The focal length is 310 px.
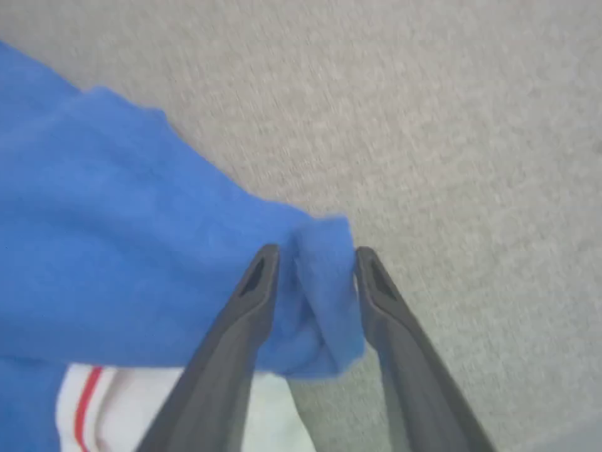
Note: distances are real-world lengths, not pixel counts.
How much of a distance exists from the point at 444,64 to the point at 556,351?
127 millimetres

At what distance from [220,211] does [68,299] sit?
0.239ft

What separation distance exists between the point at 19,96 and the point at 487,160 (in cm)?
21.4

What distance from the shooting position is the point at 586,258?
120 mm

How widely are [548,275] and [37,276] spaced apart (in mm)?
209

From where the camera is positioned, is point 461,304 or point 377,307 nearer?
point 377,307

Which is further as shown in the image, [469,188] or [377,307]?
[469,188]

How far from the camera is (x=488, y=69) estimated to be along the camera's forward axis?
5.20 inches

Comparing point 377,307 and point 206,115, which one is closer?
point 377,307

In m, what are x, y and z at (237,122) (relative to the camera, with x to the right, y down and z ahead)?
(-0.027, -0.044, 0.131)

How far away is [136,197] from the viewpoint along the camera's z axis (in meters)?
0.13

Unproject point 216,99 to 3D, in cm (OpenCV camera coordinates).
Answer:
(-3.7, -5.5, 13.4)

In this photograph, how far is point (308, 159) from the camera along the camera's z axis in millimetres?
128

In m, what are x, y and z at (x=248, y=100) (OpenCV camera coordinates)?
(-0.023, -0.054, 0.133)

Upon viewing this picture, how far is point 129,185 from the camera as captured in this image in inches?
5.15

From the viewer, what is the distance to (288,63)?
0.444 ft

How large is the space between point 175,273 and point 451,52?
15.4 centimetres

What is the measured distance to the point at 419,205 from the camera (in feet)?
0.41

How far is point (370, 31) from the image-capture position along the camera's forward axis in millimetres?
137

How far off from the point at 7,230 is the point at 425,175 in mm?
181

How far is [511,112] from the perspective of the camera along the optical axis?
0.13 meters
